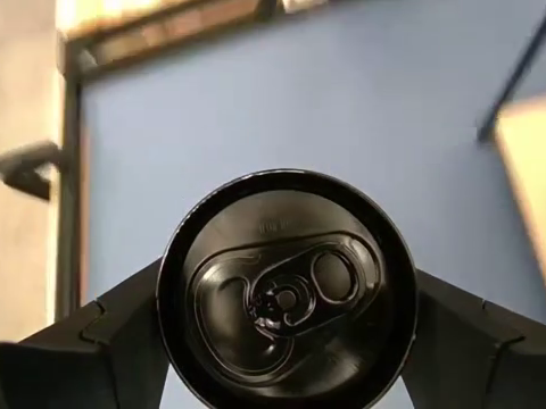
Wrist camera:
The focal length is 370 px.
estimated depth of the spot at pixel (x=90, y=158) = 440 millimeters
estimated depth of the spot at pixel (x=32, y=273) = 1385 millimeters
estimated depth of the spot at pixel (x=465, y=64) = 371 millimeters
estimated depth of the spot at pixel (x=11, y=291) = 1381 millimeters
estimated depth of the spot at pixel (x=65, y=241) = 398 millimeters
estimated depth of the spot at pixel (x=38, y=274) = 1376 millimeters
